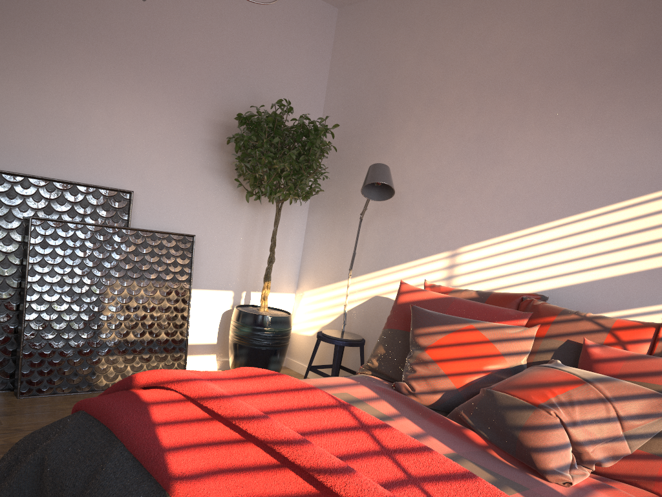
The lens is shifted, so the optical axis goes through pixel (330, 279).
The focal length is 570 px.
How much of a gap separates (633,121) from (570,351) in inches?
47.1

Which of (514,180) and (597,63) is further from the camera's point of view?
(514,180)

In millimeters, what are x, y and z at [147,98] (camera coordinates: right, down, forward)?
(-1180, -1167, 3674)

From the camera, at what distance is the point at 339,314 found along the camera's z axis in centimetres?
434

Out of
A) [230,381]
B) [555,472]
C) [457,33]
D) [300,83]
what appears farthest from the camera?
[300,83]

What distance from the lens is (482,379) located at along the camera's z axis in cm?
248

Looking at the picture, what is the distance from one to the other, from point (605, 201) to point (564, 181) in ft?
0.83

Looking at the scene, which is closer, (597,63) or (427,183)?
(597,63)

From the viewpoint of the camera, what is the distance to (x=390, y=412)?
2.22 metres

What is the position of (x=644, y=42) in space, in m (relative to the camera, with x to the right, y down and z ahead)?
(1.53, -1.16, 2.80)

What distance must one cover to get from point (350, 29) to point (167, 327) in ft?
8.63

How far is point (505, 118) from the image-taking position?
3.36m

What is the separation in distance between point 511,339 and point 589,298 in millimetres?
620

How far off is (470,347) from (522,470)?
74cm

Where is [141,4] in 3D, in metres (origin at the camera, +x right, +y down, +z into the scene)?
(-1.18, -1.71, 3.55)

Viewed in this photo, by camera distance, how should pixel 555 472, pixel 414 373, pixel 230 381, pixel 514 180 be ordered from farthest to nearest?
pixel 514 180 > pixel 414 373 > pixel 230 381 > pixel 555 472

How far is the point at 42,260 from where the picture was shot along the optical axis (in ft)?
10.7

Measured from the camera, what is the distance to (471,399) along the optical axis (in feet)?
7.54

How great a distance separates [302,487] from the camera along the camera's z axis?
1.48m

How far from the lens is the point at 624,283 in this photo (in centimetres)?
281

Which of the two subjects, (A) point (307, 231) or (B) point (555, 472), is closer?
(B) point (555, 472)

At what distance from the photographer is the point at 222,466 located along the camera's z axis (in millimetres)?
1595

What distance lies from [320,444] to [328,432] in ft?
0.28
